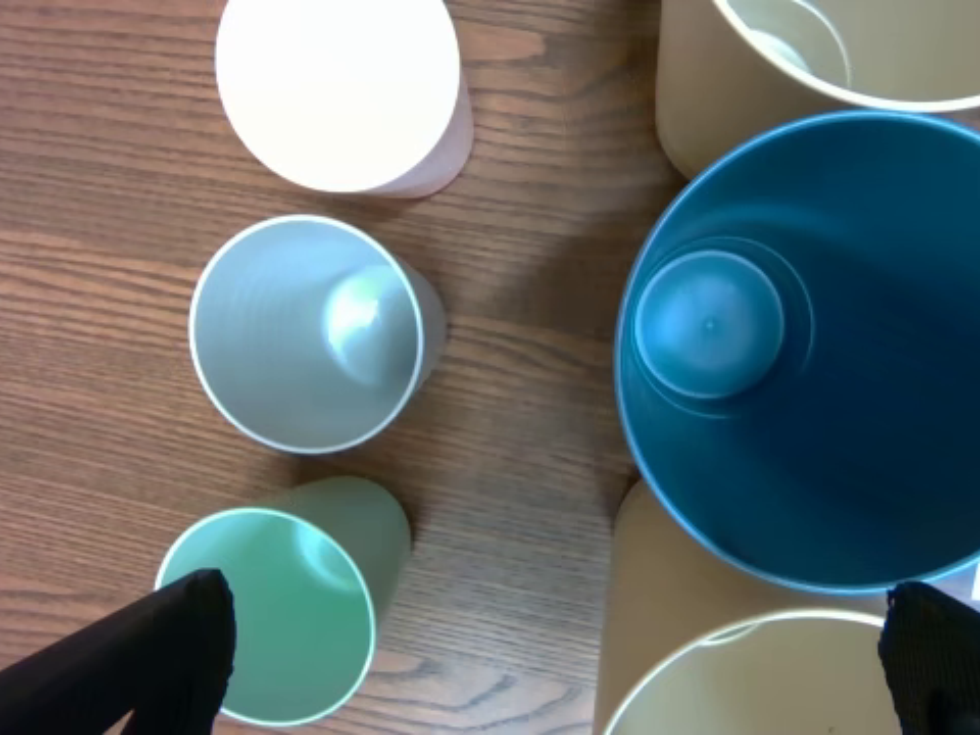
Which direction, right or left, do you sweep the mint cup located at (309, 552) to get it closer to the gripper, as the camera sees it?
Right
From which side should air be blown at the big blue cup located at (862, 333) to move it away from the photo's middle, right or left?
Left
If someone behind the camera can't find the mint cup located at (309, 552), should I say check to the right or left of the big blue cup located at (862, 333)?
Left
A curtain is raised over the photo from its bottom edge. Which of the big blue cup located at (862, 333) or the mint cup located at (309, 552) gets covered first?
The mint cup
